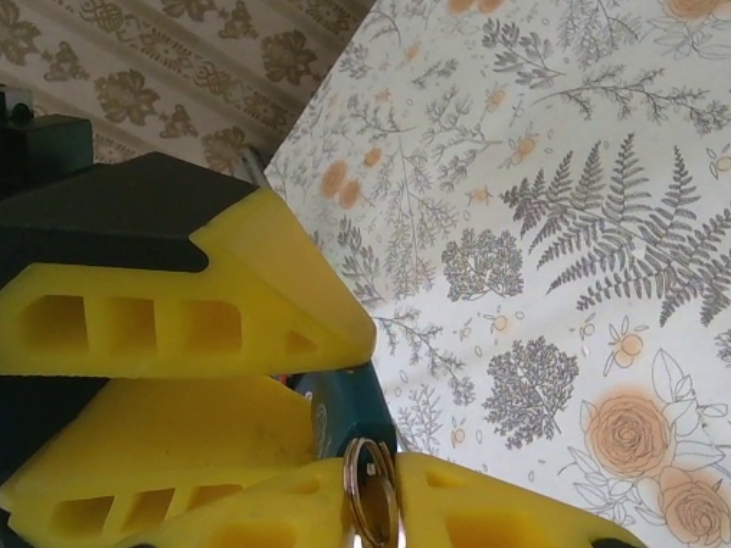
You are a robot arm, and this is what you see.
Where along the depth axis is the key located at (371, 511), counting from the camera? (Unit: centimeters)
8.3
